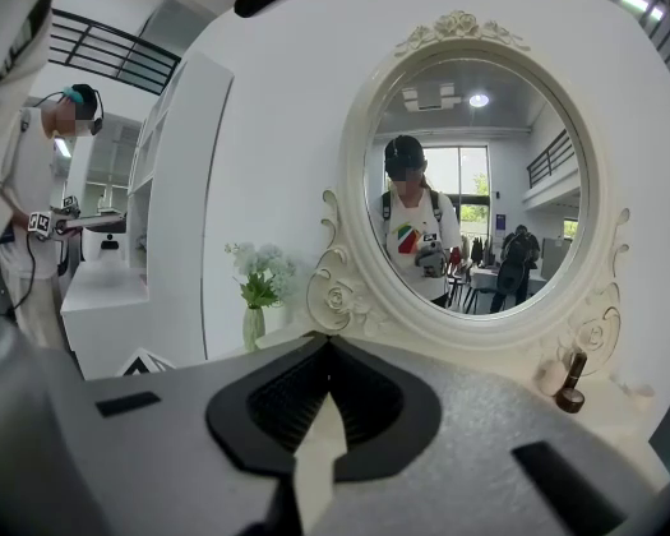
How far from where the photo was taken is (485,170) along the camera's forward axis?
292 millimetres

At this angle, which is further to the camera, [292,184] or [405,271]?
[292,184]

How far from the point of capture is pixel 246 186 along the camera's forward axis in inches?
22.86

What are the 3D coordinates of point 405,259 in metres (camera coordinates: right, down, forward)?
(0.135, -0.014, 0.357)

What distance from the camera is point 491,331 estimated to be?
10.68 inches

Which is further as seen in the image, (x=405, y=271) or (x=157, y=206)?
(x=157, y=206)

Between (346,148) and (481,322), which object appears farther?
(346,148)

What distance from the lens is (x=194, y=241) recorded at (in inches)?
28.88

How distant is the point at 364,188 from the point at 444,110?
261 mm

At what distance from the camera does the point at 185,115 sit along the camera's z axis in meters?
0.530

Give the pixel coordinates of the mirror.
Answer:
(475, 175)

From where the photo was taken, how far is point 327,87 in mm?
390

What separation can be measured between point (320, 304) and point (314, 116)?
1.615ft

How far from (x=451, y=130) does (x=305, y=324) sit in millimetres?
554

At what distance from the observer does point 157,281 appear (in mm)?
614

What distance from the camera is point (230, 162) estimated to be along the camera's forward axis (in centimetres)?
62.9

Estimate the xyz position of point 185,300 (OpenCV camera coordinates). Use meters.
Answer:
(-0.669, 0.165, 0.736)

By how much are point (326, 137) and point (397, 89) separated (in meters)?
0.206
